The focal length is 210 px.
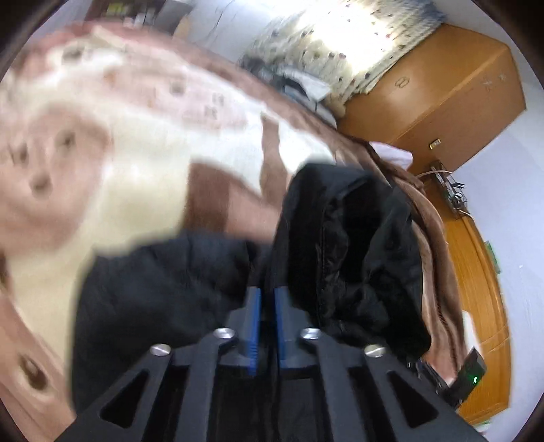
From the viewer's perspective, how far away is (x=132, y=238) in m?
0.18

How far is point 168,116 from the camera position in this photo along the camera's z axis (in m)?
0.30

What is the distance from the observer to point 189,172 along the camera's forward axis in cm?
25.7

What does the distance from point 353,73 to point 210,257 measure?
1.71 m

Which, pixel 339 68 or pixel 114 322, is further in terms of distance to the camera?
pixel 339 68

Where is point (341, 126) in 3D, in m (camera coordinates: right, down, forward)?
(0.525, -0.804, 1.312)

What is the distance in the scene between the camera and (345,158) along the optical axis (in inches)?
29.59

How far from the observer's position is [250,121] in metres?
0.45

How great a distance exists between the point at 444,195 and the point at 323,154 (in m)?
0.90

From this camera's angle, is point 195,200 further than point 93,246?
Yes

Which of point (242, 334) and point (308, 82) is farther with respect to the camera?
point (308, 82)

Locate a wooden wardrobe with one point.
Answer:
(435, 95)

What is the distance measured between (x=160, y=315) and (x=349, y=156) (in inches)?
34.89

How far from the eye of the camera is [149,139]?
246 mm

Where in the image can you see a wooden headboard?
(476, 272)

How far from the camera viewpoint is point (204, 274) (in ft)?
0.62

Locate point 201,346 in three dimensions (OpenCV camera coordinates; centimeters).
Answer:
(-2.6, 4.2, 7.0)

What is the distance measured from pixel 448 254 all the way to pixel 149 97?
3.144ft

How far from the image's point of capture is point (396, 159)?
0.87 m
